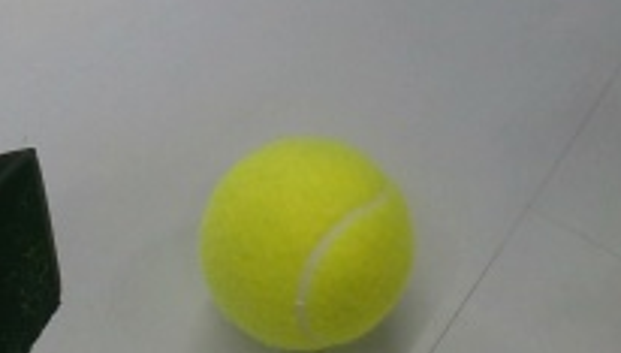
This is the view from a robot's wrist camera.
For this image, determine the depth of the point at (417, 297). approx. 23.3 centimeters
What distance separates the point at (182, 137) from the camera? approx. 28.0 centimeters
Which one is less deep in the scene, the point at (197, 291) or the point at (501, 197)? the point at (197, 291)
Give me the depth of the point at (568, 224). approx. 25.9 centimeters
Checking: how far is the point at (197, 291) from the point at (459, 188)? approx. 11.4 centimeters
distance from camera to the point at (459, 188)? approx. 26.9 centimeters
How far away from the viewer does the point at (200, 149) sit? approx. 27.6 centimeters
How much is the distance from the point at (200, 149) to the point at (182, 137)? approx. 1.0 centimeters
